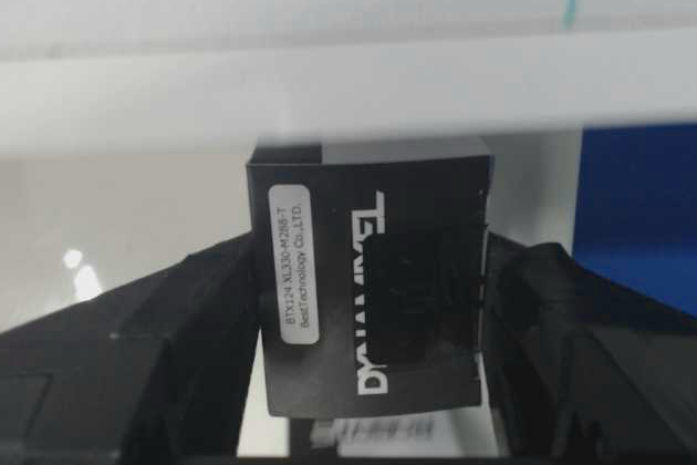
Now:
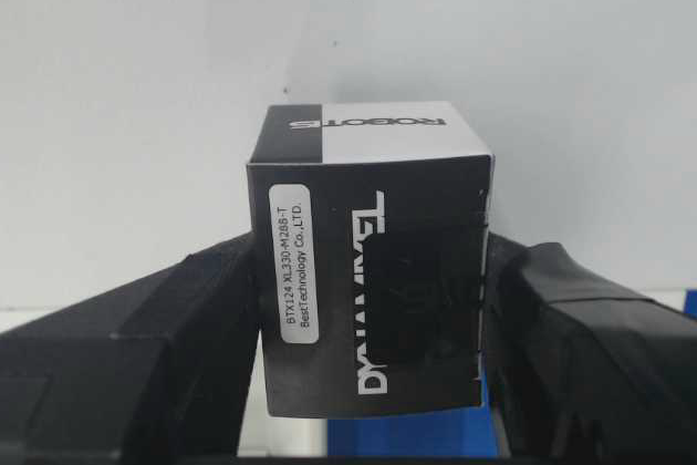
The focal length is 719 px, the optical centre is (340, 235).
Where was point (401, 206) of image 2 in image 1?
moved
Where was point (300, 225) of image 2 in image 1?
moved
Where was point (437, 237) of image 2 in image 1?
moved
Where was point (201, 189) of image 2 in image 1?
out of view
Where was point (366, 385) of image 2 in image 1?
moved
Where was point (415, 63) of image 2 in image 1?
out of view
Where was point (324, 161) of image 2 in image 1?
moved
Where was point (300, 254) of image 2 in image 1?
moved
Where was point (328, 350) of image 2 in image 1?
moved
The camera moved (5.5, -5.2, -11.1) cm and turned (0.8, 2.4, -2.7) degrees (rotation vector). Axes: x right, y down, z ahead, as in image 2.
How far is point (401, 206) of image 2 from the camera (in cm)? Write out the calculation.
Same point in image 1: it moved, so can't triangulate
Depth by eye ≈ 12.3 cm
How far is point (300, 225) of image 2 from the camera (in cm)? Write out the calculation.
Same point in image 1: it moved, so can't triangulate
Depth by eye ≈ 12.5 cm
